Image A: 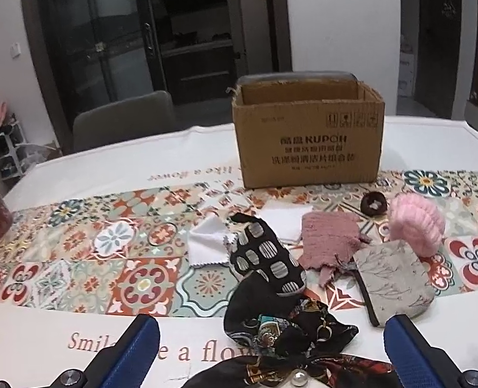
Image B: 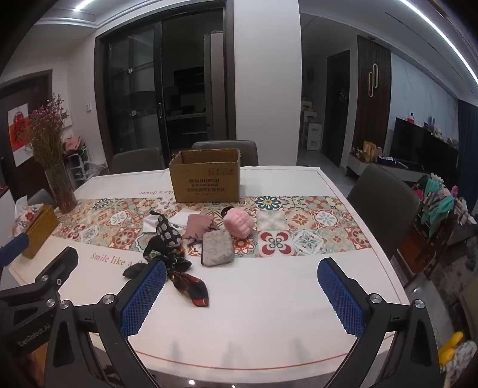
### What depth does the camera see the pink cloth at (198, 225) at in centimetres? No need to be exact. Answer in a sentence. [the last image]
The z-distance from the camera to the pink cloth at (198, 225) is 49 cm.

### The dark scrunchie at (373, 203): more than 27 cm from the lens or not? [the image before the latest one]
yep

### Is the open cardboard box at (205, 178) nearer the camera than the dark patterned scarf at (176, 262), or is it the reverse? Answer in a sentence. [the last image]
Between the open cardboard box at (205, 178) and the dark patterned scarf at (176, 262), the one closer to the camera is the dark patterned scarf.

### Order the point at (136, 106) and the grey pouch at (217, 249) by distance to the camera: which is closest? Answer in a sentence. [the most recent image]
The nearer to the camera, of the point at (136, 106) and the grey pouch at (217, 249), is the grey pouch at (217, 249).

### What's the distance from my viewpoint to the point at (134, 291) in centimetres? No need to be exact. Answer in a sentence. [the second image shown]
The scene depth at the point at (134, 291) is 7 cm.

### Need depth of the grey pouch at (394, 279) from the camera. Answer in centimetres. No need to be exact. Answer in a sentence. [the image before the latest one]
The camera is separated from the grey pouch at (394, 279) by 28 cm.

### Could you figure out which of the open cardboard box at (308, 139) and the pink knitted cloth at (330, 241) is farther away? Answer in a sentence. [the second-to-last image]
Between the open cardboard box at (308, 139) and the pink knitted cloth at (330, 241), the one lying at greater depth is the open cardboard box.

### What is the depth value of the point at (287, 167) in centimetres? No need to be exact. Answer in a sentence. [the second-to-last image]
The camera sees the point at (287, 167) at a depth of 47 cm.

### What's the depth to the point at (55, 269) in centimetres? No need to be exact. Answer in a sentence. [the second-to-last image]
The camera sees the point at (55, 269) at a depth of 42 cm.

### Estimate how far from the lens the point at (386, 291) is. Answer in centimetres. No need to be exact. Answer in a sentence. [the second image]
The estimated depth of the point at (386, 291) from the camera is 31 cm.

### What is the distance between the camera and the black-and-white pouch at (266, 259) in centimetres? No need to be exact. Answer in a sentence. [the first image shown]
Seen from the camera, the black-and-white pouch at (266, 259) lies at a depth of 30 cm.

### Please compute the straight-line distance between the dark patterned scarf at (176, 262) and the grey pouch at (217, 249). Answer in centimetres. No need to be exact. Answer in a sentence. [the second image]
The direct distance between the dark patterned scarf at (176, 262) and the grey pouch at (217, 249) works out to 10 cm.

